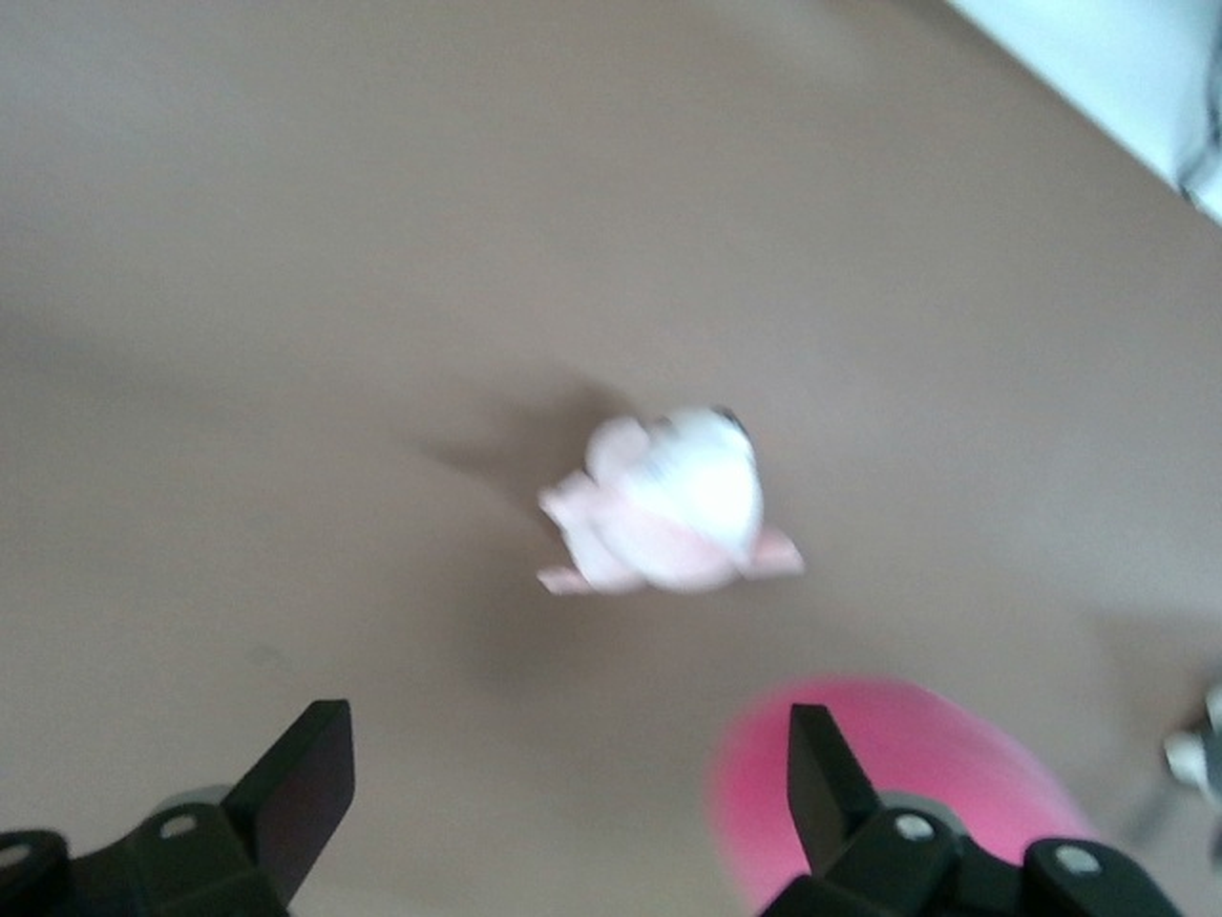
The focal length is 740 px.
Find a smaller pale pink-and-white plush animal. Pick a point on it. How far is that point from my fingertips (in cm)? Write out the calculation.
Where the fingertips would meet: at (570, 746), depth ≈ 16.4 cm
Smaller pale pink-and-white plush animal: at (663, 507), depth ≈ 42.2 cm
Ahead = object depth - fingertip depth = 42.2 - 16.4 = 25.8 cm
Right of the fingertips ≈ 3.7 cm
Down from the fingertips ≈ -3.9 cm
Total distance = √(ahead² + right² + down²) = √(25.8² + 3.7² + (-3.9)²) = 26.4 cm
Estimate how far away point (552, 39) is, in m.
0.500
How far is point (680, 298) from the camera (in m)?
0.561
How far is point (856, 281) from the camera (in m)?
0.594
